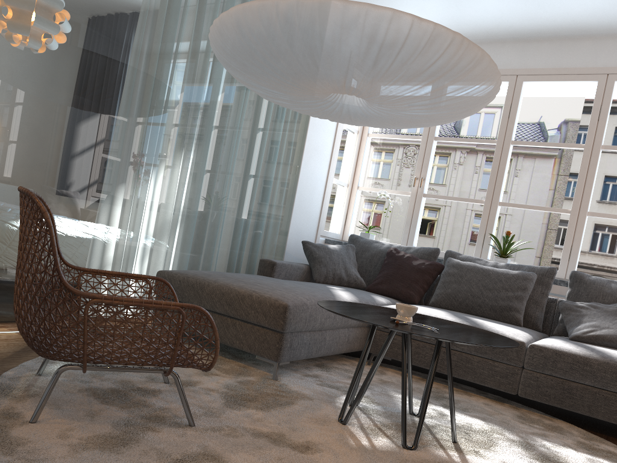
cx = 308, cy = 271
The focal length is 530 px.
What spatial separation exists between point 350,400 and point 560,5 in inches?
133

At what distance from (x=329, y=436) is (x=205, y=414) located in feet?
1.55

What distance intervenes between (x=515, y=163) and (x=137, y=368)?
61.3 metres

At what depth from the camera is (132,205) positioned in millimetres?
3153

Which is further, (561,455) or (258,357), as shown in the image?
(258,357)

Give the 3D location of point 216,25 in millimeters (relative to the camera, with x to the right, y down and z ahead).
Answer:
(-414, -1108, 2401)

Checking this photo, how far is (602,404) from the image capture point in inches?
109

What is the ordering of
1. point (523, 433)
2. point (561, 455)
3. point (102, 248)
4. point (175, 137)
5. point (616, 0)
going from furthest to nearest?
point (616, 0) → point (175, 137) → point (102, 248) → point (523, 433) → point (561, 455)

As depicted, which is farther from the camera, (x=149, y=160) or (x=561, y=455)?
(x=149, y=160)

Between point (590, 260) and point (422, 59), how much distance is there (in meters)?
58.0

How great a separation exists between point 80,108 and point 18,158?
0.43m

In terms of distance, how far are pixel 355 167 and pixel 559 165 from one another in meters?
56.3

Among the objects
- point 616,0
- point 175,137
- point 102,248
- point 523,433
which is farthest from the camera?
point 616,0

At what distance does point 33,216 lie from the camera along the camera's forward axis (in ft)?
5.12

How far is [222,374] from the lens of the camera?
8.57 feet

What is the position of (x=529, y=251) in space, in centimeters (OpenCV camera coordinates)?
(2326, -215, 5598)

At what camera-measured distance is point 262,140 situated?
4044 mm

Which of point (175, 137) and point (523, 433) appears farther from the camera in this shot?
point (175, 137)

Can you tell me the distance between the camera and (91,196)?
2.92 metres

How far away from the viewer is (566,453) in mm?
2365

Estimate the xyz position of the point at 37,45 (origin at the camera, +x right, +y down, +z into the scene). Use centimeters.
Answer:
(-129, -107, 253)

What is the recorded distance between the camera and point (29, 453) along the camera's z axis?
4.72ft

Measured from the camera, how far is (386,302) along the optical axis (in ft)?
12.4
